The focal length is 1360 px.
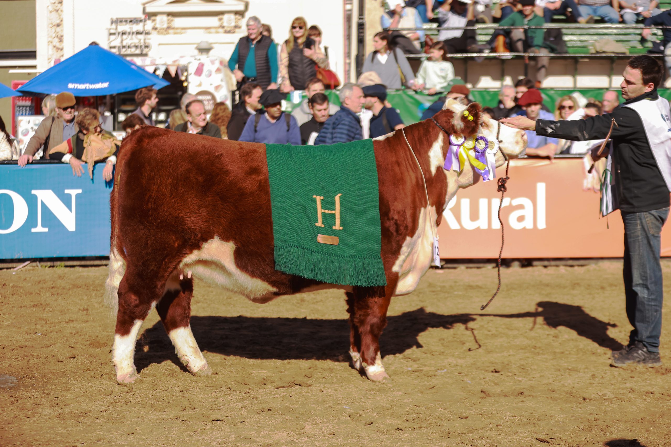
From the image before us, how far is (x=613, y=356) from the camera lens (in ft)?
35.4

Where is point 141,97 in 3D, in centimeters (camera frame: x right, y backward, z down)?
(-277, -1937, -180)

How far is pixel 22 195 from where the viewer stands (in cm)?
1716

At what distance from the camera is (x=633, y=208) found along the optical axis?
34.5ft

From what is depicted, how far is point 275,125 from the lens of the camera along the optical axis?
17.0m

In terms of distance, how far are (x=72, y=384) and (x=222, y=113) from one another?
34.1ft

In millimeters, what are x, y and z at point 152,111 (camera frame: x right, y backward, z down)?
(-3387, -25125, -2068)

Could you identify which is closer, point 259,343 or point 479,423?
point 479,423

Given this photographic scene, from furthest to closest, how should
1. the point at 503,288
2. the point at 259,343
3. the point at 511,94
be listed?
1. the point at 511,94
2. the point at 503,288
3. the point at 259,343

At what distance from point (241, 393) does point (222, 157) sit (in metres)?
1.61

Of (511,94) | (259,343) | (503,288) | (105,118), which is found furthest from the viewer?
(105,118)

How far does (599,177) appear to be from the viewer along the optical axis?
17578mm

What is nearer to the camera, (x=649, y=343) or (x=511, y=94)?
(x=649, y=343)

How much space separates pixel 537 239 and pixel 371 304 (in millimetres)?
8527

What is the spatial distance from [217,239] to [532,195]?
30.5ft

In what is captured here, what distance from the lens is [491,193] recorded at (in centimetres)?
1786

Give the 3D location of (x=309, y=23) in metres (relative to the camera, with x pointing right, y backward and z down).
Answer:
(-0.56, -29.98, -4.42)

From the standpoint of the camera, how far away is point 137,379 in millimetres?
9570

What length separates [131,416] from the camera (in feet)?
27.1

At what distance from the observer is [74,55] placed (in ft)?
73.7

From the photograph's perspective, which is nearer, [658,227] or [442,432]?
[442,432]

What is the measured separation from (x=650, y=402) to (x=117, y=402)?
3.50 m

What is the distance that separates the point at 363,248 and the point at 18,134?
16.1 metres
